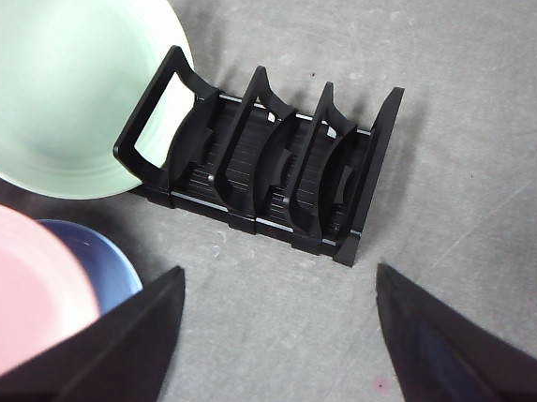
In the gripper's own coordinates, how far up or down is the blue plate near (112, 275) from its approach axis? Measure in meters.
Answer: Down 0.117 m
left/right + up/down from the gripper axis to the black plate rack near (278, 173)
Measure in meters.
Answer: Left 0.001 m; down 0.052 m
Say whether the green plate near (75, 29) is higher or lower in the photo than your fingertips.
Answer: Higher
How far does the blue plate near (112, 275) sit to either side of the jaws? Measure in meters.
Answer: Left 0.130 m
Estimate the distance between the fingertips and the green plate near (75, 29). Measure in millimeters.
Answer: 306 mm
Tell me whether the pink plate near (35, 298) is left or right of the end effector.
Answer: Left
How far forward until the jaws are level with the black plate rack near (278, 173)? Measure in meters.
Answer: 0.225 m
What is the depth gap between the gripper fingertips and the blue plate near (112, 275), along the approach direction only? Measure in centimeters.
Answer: 17.5 cm
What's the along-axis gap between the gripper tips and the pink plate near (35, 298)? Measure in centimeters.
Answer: 15.1 cm
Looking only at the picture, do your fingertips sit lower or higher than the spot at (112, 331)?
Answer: Higher
